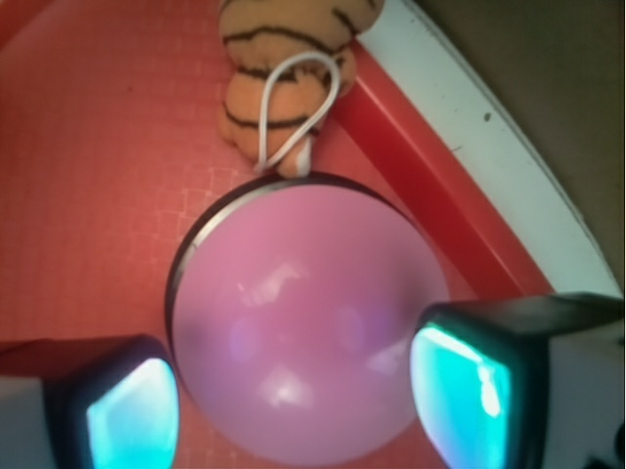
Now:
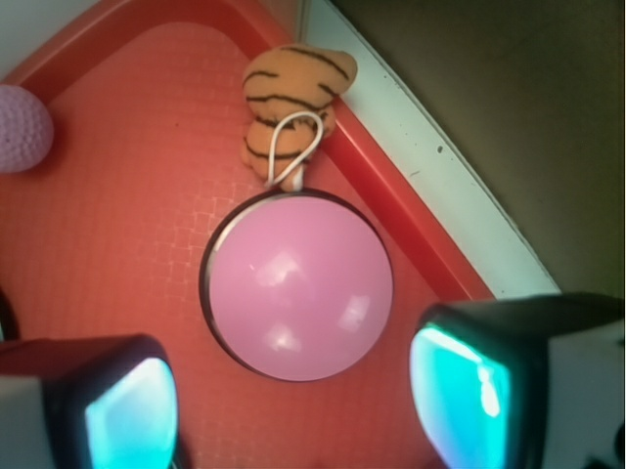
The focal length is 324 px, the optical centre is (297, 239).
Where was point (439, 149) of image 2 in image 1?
[486, 117]
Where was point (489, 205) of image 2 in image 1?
[549, 190]
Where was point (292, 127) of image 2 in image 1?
[294, 79]
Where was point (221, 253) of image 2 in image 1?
[189, 278]
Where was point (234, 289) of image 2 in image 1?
[211, 334]
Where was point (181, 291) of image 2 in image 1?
[144, 321]
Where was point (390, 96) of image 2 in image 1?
[421, 46]
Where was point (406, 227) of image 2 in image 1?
[454, 223]
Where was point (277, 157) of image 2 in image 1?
[271, 126]
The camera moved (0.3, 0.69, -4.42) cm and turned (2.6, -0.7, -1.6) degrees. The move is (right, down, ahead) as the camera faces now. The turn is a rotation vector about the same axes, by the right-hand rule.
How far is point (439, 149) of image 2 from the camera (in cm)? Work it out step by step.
In image 1: (486, 117)
Lens distortion: too large to triangulate
Estimated depth ≈ 17.4 cm
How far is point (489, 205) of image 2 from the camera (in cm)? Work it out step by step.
In image 1: (549, 190)
Lens distortion: too large to triangulate
Estimated depth ≈ 17.4 cm
